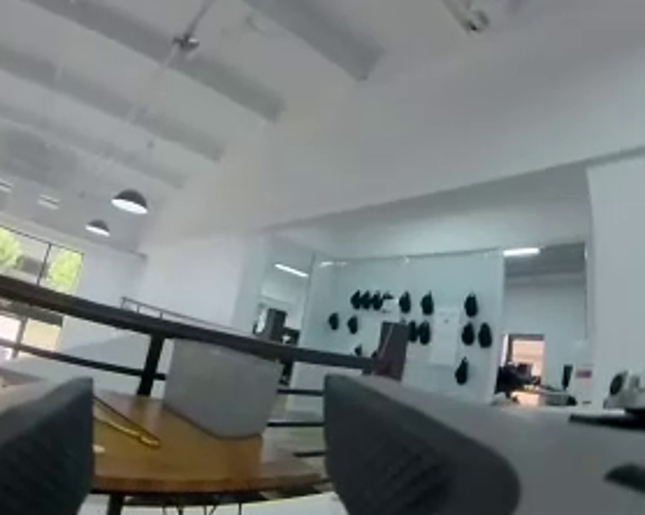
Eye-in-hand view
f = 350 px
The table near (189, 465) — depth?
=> Roughly 0.7 m
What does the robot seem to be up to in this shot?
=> It seems to be moving its open gripper around near a wooden table with a grey box-like object on it, but the exact task isn't clear.
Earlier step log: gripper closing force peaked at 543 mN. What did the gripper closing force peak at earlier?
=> It peaked at 543 mN.
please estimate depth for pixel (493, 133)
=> Roughly 2.3 m
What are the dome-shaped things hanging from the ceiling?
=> Pendant lamps
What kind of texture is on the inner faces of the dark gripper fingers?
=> A ridged, crosshatched grip texture
